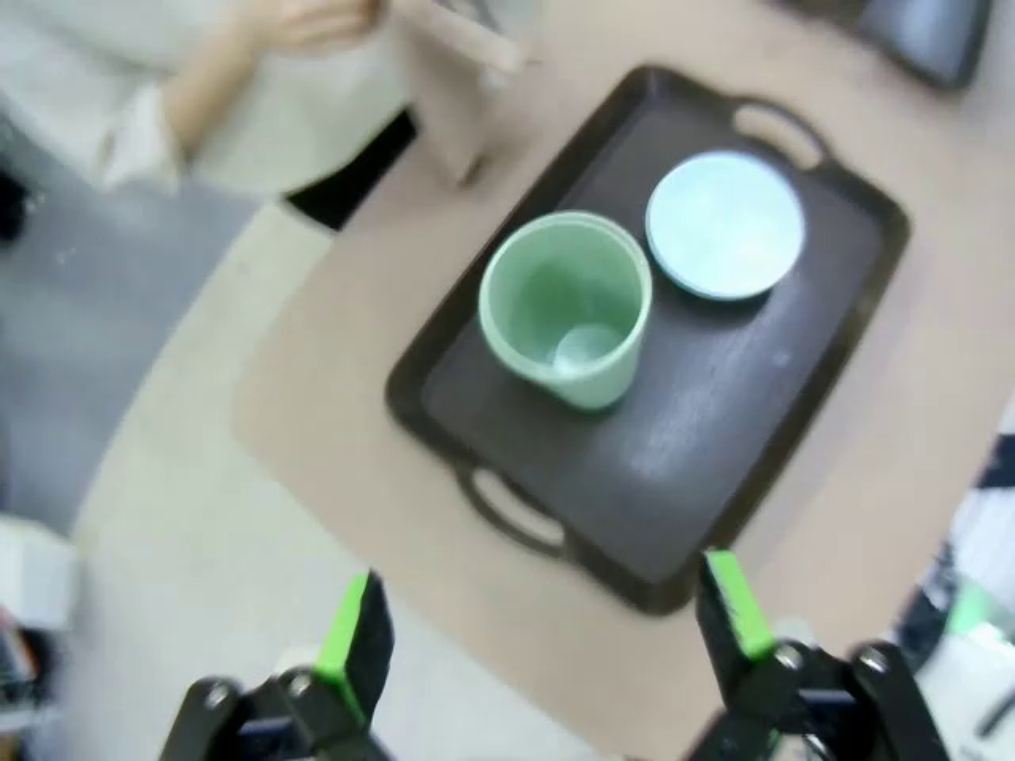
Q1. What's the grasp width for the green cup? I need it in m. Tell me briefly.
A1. The green cup: about 0.092 metres.

